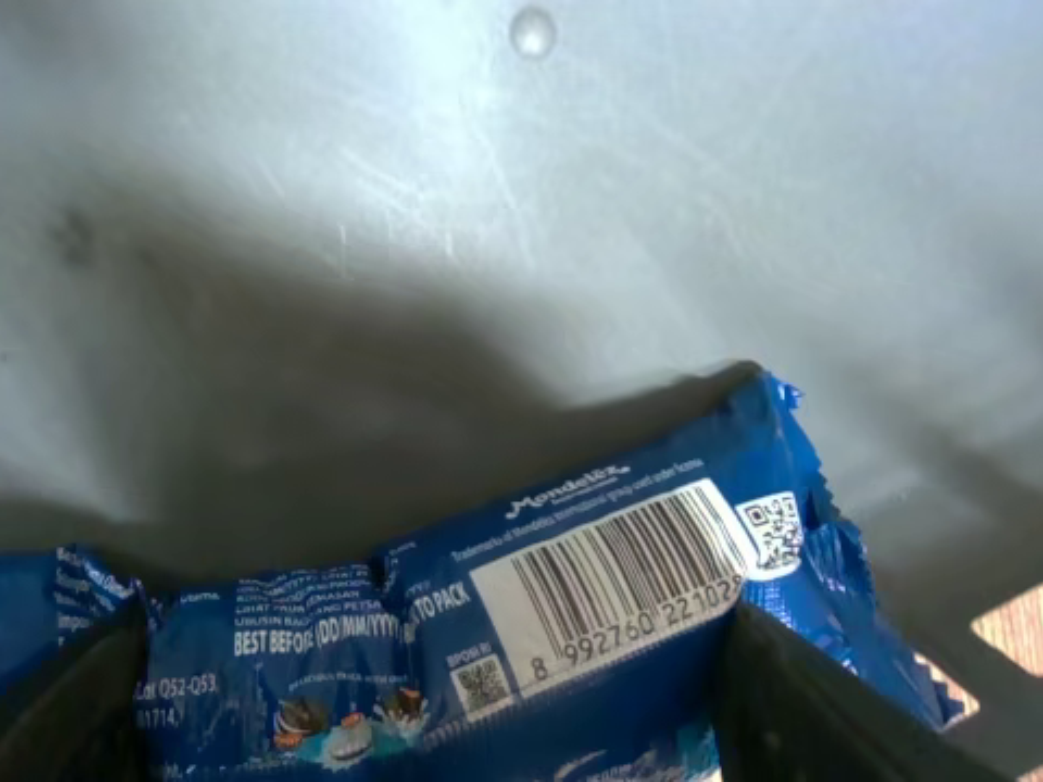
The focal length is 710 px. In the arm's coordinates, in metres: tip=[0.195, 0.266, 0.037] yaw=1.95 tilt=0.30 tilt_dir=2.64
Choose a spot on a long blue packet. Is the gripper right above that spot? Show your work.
Long blue packet: at (498, 654)
Where the gripper would land: (420, 642)
Gap right in the picture ~ 0.008 m
Gap up in the picture ~ 0.003 m
Picture right, in the arm's axes = (cos(yaw), sin(yaw)) = (cos(1.95), sin(1.95)) = (-0.370, 0.929)
Picture up, in the arm's axes = (-sin(yaw), cos(yaw)) = (-0.929, -0.370)
Move = gap right * picture right + gap up * picture up = 0.008 * (-0.370, 0.929) + 0.003 * (-0.929, -0.370) = (-0.006, 0.006) m
New position = tip + move = (0.195, 0.266) + (-0.006, 0.006) = (0.189, 0.272) m
Distance to move = sqrt((-0.006)**2 + 0.006**2) = 0.008 m
Lined up (within 0.02 m)? 0.008 < 0.02, so yes
